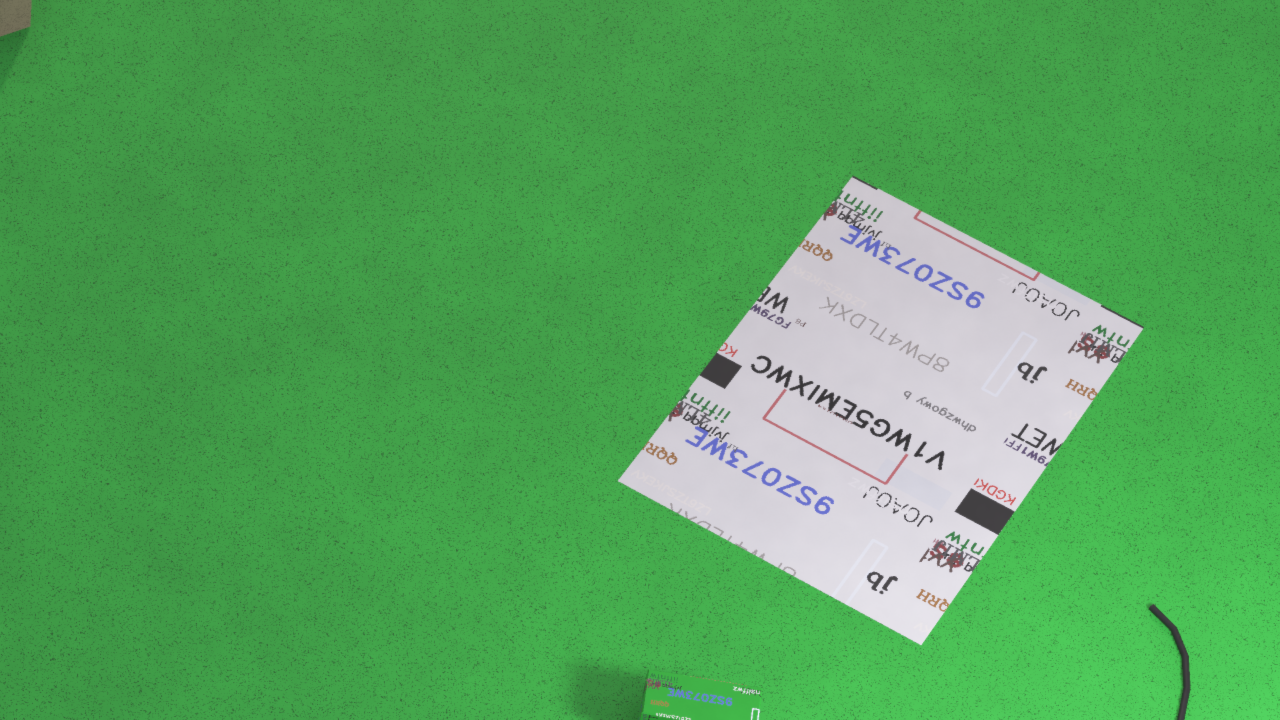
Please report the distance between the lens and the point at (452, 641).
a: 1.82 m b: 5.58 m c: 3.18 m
c
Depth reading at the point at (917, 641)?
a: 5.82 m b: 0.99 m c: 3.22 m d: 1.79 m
c
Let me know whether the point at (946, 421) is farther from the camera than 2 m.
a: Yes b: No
a
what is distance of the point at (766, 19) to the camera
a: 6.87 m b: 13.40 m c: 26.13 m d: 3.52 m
d
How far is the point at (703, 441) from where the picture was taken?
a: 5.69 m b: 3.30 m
b
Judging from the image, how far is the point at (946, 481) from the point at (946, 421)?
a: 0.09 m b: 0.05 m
b
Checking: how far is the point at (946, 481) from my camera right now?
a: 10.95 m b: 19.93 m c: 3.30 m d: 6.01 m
c
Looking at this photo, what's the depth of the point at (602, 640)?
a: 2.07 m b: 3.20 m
b
